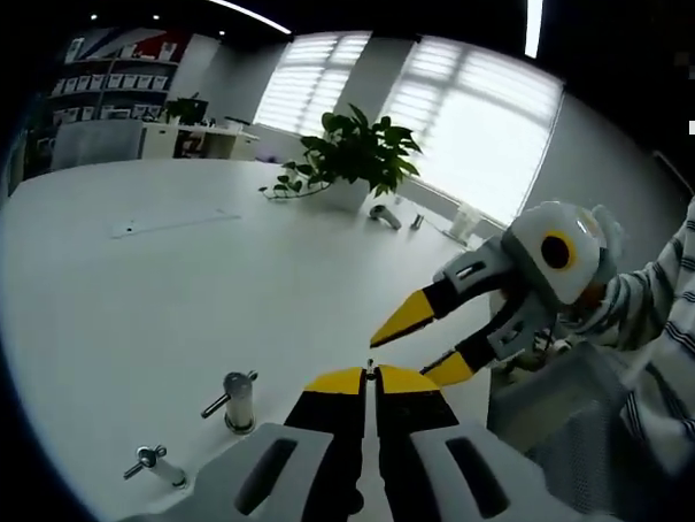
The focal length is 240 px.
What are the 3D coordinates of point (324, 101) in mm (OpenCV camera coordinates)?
(-345, -2106, 2732)

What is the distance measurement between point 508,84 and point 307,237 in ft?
8.61

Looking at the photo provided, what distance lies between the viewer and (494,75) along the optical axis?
1.60 meters

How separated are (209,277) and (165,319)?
98 millimetres

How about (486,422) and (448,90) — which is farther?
(448,90)

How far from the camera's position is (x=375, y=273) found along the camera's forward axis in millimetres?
494

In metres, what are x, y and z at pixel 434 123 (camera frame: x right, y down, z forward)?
(0.868, -1.414, 2.095)

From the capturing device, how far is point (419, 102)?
210.7 centimetres

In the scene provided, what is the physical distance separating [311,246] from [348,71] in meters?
3.12

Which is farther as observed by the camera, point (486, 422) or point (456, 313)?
point (456, 313)

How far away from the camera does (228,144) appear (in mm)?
2638

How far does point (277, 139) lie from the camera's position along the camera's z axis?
3.13m

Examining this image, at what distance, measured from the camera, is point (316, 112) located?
2.82 m

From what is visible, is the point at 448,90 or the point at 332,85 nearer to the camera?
the point at 448,90

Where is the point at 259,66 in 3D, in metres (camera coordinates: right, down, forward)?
(-1.714, -3.545, 3.184)

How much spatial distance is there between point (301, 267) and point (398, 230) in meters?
0.54

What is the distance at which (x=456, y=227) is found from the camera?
1359mm

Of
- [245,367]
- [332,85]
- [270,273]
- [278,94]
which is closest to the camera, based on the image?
[245,367]

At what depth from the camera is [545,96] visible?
1.37 m

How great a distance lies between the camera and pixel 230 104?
3.64 m

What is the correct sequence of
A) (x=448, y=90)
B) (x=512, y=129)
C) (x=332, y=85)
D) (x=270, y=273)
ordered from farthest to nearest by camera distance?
(x=332, y=85) > (x=448, y=90) > (x=512, y=129) > (x=270, y=273)

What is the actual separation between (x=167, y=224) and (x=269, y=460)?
17.87 inches

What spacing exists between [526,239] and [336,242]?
0.46m
